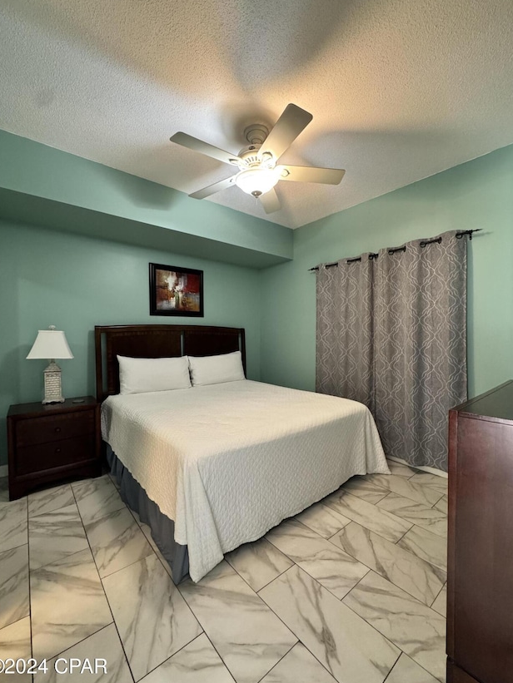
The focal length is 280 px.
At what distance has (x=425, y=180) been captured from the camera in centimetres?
251

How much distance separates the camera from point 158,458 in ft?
5.17

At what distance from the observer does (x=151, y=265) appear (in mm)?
3227

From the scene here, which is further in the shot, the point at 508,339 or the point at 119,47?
the point at 508,339

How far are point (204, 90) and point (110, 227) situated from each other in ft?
5.01

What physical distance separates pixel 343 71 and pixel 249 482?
2.26 meters

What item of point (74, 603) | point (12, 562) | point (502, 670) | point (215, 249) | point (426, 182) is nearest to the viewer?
point (502, 670)

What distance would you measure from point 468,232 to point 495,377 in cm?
116

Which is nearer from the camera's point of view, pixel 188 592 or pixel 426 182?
pixel 188 592

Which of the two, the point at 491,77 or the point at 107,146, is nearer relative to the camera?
the point at 491,77

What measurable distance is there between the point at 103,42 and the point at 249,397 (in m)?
2.40

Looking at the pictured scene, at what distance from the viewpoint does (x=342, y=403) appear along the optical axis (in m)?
2.31

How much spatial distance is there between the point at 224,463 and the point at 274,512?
1.78ft

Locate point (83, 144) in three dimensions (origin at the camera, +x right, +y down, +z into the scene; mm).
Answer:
(-1247, -1420, 2019)

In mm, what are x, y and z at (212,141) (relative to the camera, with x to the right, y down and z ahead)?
(-305, -1392, 1954)

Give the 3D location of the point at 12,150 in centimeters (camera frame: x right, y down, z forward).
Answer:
(-167, -130, 190)

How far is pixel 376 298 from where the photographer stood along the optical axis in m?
2.80

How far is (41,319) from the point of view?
2.59 metres

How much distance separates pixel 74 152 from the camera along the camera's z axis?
2.11 metres

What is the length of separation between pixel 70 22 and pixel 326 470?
109 inches

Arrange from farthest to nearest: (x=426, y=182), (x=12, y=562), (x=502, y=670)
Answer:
(x=426, y=182)
(x=12, y=562)
(x=502, y=670)

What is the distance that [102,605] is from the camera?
126cm

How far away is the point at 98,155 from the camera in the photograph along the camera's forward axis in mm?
2147
